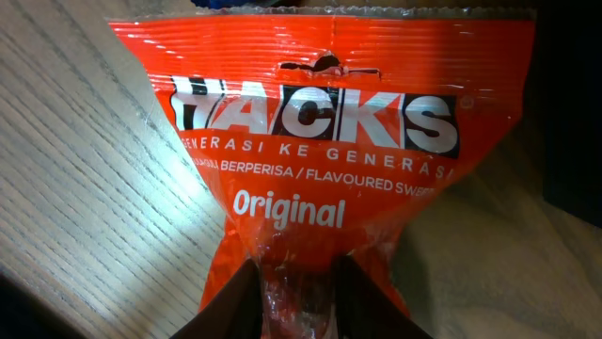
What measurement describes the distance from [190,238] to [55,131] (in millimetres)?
76

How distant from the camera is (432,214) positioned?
13.6 centimetres

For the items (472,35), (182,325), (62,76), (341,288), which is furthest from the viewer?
(182,325)

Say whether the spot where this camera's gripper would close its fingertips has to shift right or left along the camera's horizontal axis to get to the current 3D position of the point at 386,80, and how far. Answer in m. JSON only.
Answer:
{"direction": "right", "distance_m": 0.030}

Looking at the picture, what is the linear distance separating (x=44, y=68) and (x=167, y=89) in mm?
62

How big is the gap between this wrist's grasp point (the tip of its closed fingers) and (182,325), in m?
0.097

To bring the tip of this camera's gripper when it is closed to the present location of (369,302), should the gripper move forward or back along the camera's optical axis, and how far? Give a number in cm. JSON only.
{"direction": "back", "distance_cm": 2.7}

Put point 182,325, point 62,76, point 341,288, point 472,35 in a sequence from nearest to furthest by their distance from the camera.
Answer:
1. point 341,288
2. point 472,35
3. point 62,76
4. point 182,325

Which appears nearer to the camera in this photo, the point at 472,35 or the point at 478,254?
the point at 472,35

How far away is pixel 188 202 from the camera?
139 millimetres

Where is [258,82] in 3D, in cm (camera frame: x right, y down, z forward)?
(-1.4, -3.0, 10.8)

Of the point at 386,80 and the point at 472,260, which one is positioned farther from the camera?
the point at 472,260

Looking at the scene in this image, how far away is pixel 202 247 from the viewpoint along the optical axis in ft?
0.474

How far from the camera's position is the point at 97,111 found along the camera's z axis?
0.131 metres

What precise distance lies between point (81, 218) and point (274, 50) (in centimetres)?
12.1

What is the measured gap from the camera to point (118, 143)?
13.4cm

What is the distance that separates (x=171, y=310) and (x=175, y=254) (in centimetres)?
3.2

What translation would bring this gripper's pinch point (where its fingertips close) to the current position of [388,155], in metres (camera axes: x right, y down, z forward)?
(0.029, -0.039, 0.003)

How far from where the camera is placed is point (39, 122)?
0.133 meters

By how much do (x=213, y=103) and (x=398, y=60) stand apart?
6.6 centimetres

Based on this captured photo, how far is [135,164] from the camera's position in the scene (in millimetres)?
136

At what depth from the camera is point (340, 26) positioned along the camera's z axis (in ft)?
0.341

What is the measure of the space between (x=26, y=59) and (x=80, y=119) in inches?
1.21

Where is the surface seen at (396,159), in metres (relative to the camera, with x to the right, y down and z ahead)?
(0.031, -0.003, 0.098)

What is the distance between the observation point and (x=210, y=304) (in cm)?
6.6

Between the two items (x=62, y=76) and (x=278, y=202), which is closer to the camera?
(x=278, y=202)

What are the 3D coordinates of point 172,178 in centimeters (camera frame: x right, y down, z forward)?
(-5.6, 0.5, 13.7)
